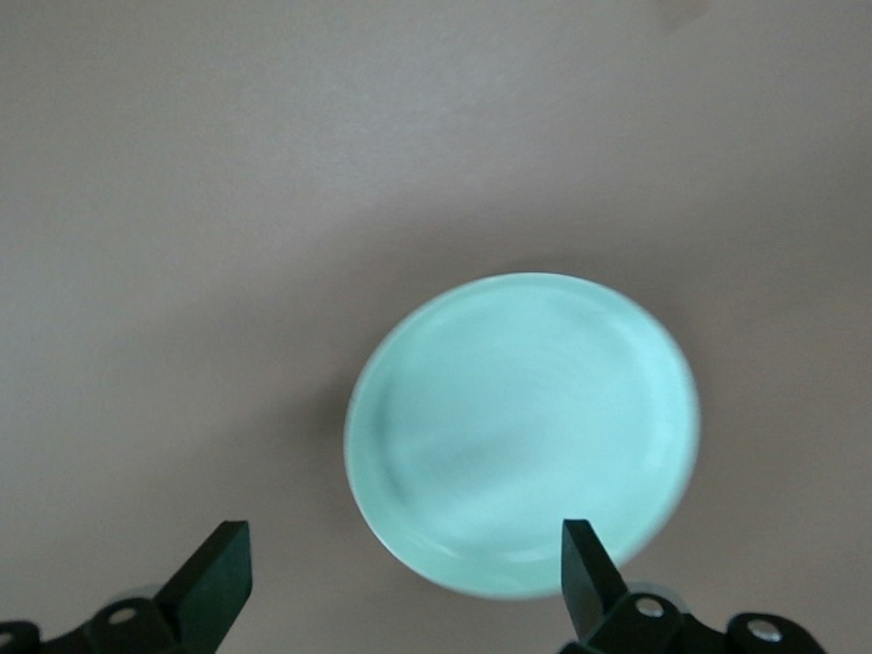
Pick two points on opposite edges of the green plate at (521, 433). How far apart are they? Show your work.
Real span ≈ 19.8 cm
Edges: (358, 505), (685, 362)
Apparent span = √((685 - 358)² + (505 - 362)²) = 357 px
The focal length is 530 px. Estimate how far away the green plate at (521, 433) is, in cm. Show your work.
Distance = focal length · real span / apparent span = 530 · 19.8 / 357 = 29.4 cm
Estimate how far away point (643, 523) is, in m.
0.314
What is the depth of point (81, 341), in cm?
27.2
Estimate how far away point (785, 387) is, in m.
0.310
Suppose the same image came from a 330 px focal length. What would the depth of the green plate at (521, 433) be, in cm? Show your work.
Distance = focal length · real span / apparent span = 330 · 19.8 / 357 = 18.3 cm
